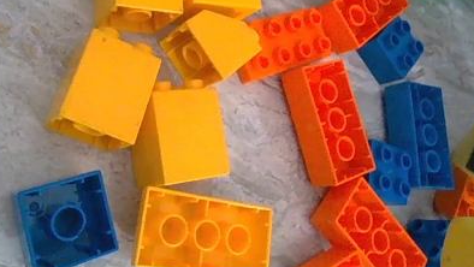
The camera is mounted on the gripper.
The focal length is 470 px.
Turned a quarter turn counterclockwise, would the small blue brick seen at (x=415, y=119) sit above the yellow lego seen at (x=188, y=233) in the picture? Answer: yes
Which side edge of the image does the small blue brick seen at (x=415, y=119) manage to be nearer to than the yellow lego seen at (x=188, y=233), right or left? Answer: right
